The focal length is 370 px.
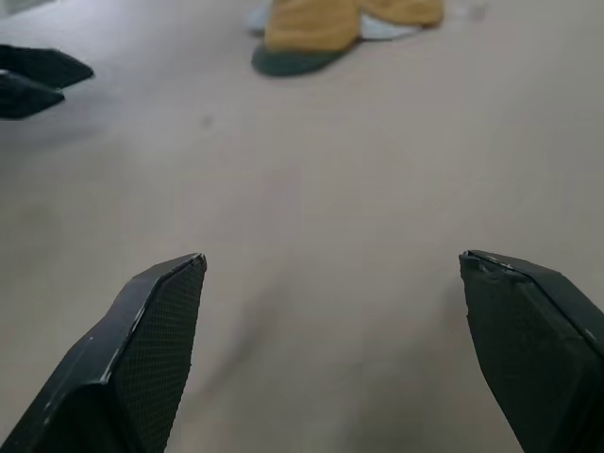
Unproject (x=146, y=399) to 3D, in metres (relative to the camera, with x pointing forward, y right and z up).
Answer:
(0.064, -0.026, -0.030)

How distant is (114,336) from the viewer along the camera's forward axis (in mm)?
61

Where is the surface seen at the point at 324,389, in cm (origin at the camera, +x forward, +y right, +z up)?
(10.6, 0.8, -4.7)

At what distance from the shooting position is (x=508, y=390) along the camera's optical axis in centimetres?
7.4

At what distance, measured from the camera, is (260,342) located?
0.406 ft

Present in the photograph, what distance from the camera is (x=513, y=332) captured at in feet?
0.24

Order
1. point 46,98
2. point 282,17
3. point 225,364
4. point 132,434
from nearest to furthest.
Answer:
point 132,434, point 225,364, point 46,98, point 282,17

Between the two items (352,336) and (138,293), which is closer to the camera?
(138,293)

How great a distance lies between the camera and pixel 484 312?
0.08m

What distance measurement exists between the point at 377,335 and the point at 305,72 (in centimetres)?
21.0

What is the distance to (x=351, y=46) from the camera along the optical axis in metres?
0.28

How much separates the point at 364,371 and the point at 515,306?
0.05 metres

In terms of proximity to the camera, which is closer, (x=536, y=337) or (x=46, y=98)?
(x=536, y=337)

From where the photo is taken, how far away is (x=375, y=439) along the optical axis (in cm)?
8.7

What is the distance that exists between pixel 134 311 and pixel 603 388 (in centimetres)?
7.5

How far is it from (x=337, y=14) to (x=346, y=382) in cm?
28.2

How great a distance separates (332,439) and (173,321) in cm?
5.0

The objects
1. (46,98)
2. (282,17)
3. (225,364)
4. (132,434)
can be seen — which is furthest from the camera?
(282,17)

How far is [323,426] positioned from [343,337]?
0.097 ft

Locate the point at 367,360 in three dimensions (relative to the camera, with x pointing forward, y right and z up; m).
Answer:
(0.109, 0.021, -0.039)

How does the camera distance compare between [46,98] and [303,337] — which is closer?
[303,337]

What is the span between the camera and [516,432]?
0.231 ft

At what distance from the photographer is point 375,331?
0.381 ft
